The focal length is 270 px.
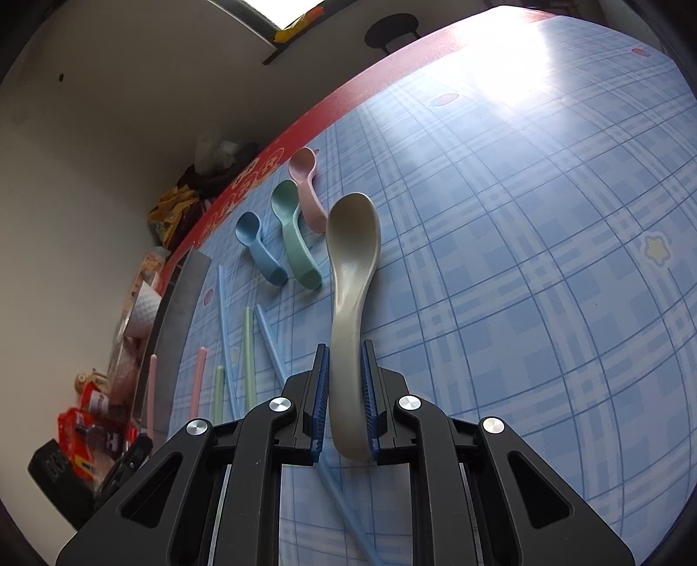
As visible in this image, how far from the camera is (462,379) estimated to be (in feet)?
0.31

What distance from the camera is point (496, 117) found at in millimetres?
137

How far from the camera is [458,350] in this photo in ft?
0.33

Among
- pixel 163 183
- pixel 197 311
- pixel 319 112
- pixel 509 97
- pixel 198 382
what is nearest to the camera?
pixel 509 97

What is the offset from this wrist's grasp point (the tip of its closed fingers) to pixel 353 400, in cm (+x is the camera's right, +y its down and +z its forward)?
(0.3, 0.7, -2.9)

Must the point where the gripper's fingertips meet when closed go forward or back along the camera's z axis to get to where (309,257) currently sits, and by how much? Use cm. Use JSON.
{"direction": "forward", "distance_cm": 4.6}

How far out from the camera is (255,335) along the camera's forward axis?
20.3 centimetres

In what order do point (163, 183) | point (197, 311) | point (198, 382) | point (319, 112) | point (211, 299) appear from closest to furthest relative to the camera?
point (198, 382), point (211, 299), point (197, 311), point (319, 112), point (163, 183)

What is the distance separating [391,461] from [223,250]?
36.7cm

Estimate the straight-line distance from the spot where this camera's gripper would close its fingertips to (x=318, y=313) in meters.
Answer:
0.04

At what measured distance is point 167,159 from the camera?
3.647ft

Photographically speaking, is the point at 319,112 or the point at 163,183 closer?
the point at 319,112

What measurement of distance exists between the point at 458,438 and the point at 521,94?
0.23 m

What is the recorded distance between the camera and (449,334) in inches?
4.18

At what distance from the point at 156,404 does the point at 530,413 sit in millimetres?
363

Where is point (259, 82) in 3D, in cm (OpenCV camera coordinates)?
(-37.4, -91.9, 89.5)

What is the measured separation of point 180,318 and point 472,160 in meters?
0.37

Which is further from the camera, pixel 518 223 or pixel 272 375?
pixel 272 375

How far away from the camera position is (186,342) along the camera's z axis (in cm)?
31.3

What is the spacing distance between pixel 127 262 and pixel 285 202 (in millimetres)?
1000

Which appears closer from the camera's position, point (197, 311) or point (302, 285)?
point (302, 285)

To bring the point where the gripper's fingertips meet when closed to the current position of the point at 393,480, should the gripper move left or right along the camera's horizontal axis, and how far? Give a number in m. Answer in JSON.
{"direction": "right", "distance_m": 0.020}

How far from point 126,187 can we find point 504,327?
1436mm

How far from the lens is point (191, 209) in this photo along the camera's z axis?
861 mm

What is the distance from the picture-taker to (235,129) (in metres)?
1.06

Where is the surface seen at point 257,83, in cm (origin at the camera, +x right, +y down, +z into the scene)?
(-38.6, -91.8, 89.5)

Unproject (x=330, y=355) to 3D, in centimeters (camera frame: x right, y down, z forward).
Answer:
(-0.6, 2.9, 11.6)
